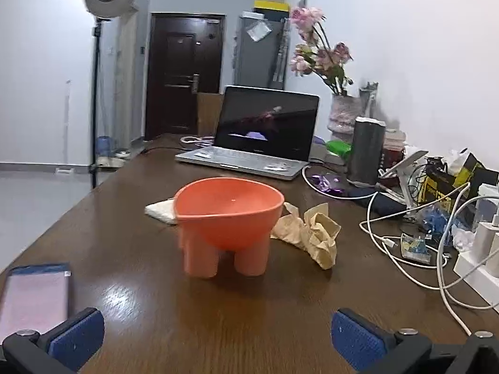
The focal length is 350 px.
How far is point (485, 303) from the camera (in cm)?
37.6
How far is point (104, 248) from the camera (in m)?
0.462
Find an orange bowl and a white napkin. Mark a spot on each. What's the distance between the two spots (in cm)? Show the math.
Orange bowl: at (227, 221), depth ~ 37.2 cm
White napkin: at (161, 210), depth ~ 58.4 cm
Difference across the image ~ 10.8 cm
Depth difference = 58.4 - 37.2 = 21.2 cm
Straight-line distance = sqrt(difference across the image**2 + depth difference**2) = sqrt(10.8**2 + 21.2**2) = 23.8 cm
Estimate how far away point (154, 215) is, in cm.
58.0
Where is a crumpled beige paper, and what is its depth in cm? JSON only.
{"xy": [310, 231], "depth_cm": 48.1}
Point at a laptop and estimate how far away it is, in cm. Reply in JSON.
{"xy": [254, 134], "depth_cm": 111.4}
